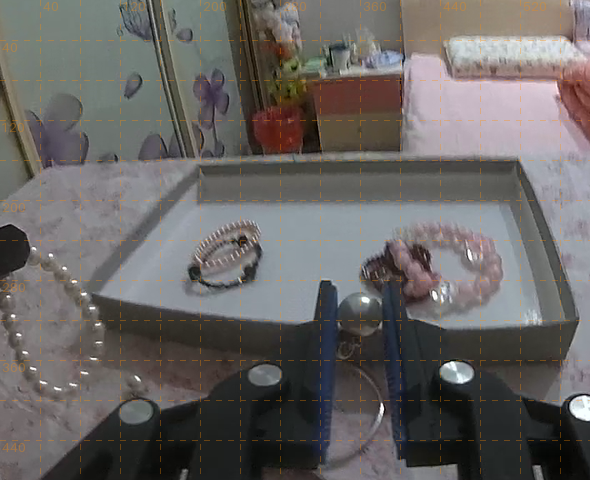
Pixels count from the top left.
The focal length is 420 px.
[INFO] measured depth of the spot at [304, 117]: 7.2 ft.
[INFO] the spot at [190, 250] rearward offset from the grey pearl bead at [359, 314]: 0.8 ft.
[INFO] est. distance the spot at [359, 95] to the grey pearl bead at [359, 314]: 6.6 ft.
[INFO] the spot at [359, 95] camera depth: 6.4 ft.
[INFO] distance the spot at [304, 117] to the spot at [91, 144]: 4.1 ft.
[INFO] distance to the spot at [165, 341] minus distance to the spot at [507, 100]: -3.6 ft.
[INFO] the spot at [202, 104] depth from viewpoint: 6.1 ft.
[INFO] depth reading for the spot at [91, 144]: 4.1 ft.
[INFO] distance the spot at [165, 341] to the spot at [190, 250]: 0.4 ft.
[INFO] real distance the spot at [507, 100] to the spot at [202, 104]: 4.3 ft.
